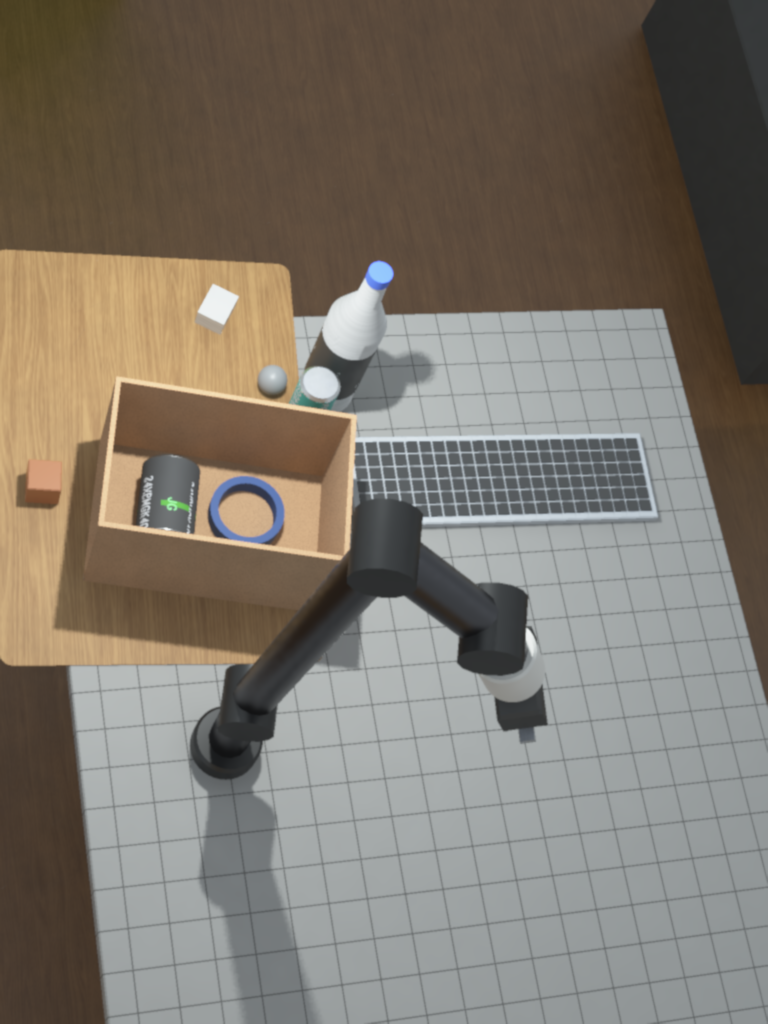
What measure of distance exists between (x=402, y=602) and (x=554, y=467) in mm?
305

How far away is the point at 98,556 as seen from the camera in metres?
2.167

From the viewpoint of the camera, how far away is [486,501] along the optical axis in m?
2.413

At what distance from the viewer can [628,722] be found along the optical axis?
7.708 feet

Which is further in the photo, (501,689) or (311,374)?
(311,374)

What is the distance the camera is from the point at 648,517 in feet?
8.116

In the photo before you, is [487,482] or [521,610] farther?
[487,482]

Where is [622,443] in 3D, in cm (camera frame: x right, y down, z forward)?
(33.3, -9.6, 250.8)

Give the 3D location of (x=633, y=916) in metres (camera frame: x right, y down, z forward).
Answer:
(0.311, 0.505, 2.239)

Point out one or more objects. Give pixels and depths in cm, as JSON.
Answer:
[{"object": "ball", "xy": [272, 379], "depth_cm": 238.2}, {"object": "can", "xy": [168, 494], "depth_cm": 223.0}]

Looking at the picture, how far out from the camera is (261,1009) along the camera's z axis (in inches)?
81.72

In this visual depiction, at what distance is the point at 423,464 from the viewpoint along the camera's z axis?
7.915 ft

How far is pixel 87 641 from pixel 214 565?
187 millimetres

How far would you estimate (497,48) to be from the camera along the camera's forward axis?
12.299 feet

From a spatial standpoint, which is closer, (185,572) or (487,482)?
(185,572)

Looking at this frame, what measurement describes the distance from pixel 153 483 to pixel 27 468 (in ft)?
0.528

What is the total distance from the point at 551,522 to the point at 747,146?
1.343 m

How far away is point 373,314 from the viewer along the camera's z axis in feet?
7.326
